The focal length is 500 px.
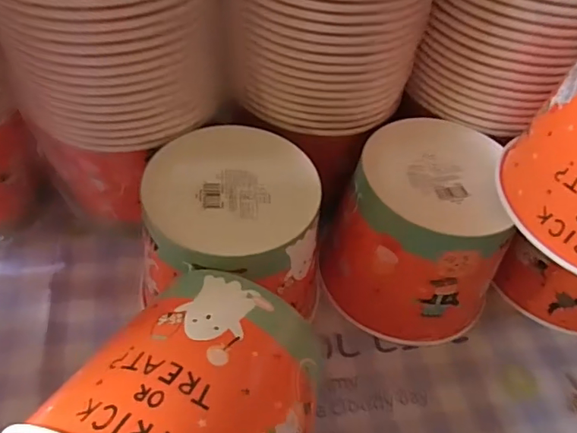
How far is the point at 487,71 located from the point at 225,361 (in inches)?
11.92

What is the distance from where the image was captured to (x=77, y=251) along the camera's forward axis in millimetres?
482

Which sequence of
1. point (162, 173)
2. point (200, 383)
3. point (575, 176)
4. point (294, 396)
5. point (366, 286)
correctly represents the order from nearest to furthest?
point (200, 383) < point (294, 396) < point (575, 176) < point (162, 173) < point (366, 286)

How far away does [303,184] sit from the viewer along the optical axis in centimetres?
37.6

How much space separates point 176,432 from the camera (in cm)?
23.2

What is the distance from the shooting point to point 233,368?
0.268m

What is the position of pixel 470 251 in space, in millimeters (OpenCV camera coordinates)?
(132, 25, 365)

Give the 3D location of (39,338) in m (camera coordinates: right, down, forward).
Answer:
(-0.208, 0.102, 0.411)

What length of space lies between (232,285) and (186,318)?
0.125 ft

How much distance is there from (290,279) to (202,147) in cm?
12.3

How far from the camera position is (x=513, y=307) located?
47.4 centimetres

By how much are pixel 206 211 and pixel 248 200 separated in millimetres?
33

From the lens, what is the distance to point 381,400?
40.9 cm

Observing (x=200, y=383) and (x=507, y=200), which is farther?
(x=507, y=200)

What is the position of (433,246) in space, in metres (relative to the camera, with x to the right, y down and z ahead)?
(0.104, 0.021, 0.359)

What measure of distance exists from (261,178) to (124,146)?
0.107 metres

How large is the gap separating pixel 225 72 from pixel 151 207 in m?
0.124

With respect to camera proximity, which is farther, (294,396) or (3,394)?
(3,394)

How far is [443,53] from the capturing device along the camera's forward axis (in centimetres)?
40.7

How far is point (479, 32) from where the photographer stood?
38.4 centimetres

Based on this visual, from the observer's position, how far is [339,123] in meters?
0.394

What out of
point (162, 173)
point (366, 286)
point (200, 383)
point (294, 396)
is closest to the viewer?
point (200, 383)

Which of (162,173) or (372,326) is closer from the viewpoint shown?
(162,173)
